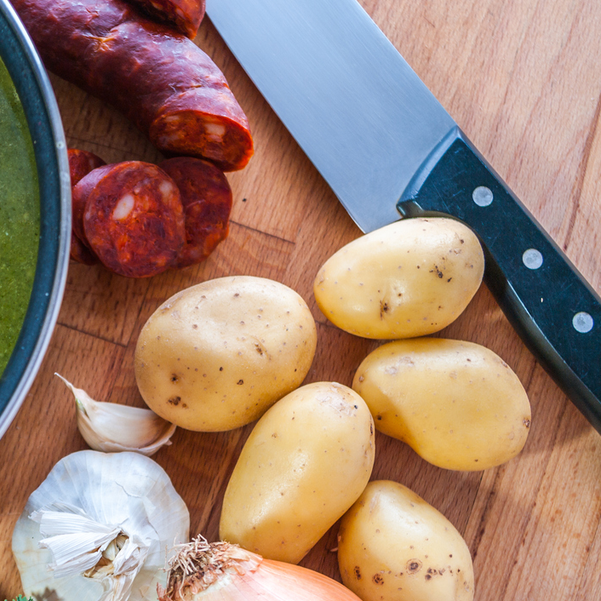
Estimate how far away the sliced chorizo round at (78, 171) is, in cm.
53.3
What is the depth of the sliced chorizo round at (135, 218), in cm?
52.3
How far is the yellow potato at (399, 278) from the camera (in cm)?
52.1
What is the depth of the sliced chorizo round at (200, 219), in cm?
53.1
